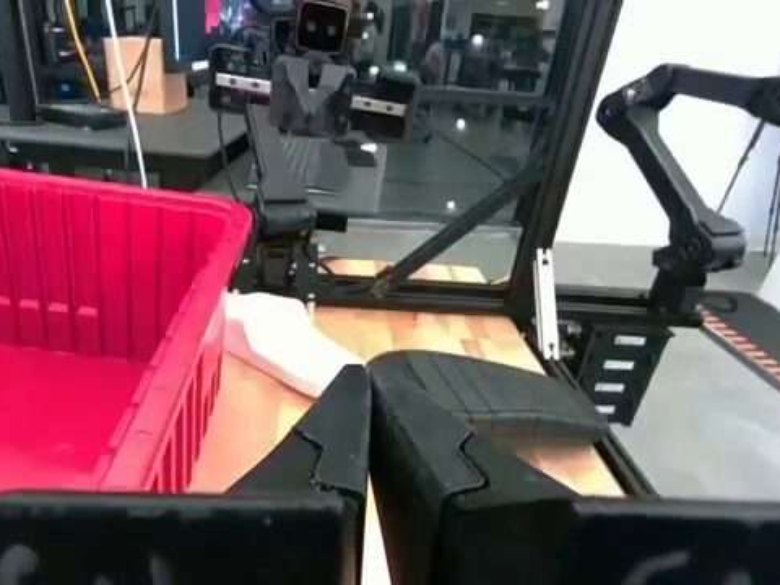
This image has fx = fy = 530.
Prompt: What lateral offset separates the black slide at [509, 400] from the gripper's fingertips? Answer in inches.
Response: 7.0 right

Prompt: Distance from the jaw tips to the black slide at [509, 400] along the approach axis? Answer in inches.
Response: 13.6

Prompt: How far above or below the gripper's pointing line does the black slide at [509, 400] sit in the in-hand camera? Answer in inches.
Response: 8.3 down

